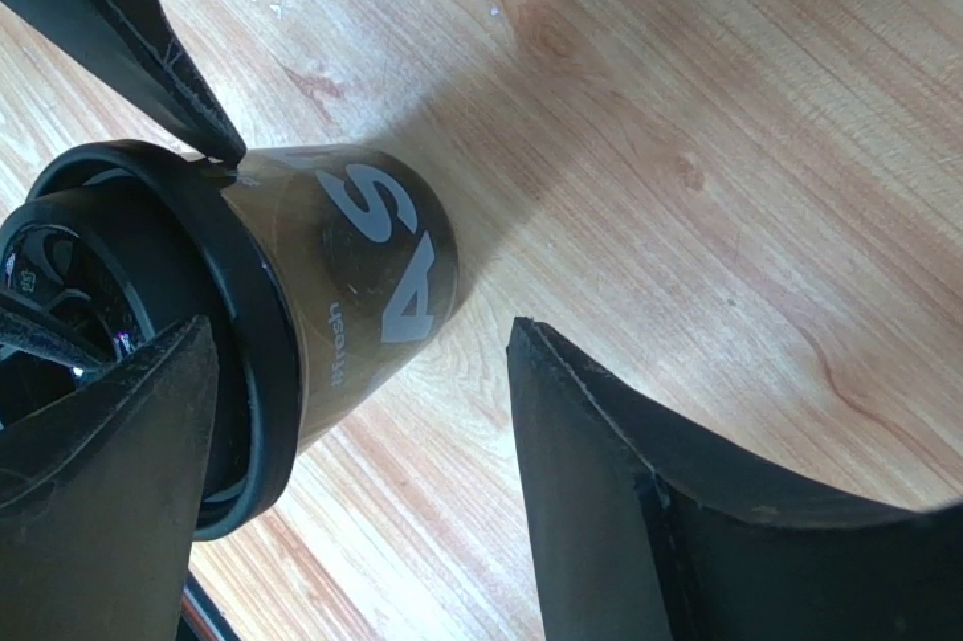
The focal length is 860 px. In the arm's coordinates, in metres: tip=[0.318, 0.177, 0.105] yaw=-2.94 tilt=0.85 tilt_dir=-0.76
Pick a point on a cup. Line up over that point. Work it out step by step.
Cup: pixel (370, 265)
Spot straight below the gripper: (555, 238)
Gap right in the picture ~ -0.023 m
Gap up in the picture ~ 0.001 m
Picture right, in the arm's axes = (cos(yaw), sin(yaw)) = (cos(-2.94), sin(-2.94)) = (-0.980, -0.200)
Picture up, in the arm's axes = (-sin(yaw), cos(yaw)) = (0.200, -0.980)
Move = gap right * picture right + gap up * picture up = -0.023 * (-0.980, -0.200) + 0.001 * (0.200, -0.980) = (0.023, 0.004) m
Goal = tip + move = (0.318, 0.177) + (0.023, 0.004) = (0.341, 0.181) m
Length of the move = sqrt(0.023**2 + 0.004**2) = 0.023 m
Lined up already (within 0.02 m)? 0.023 >= 0.02, so no
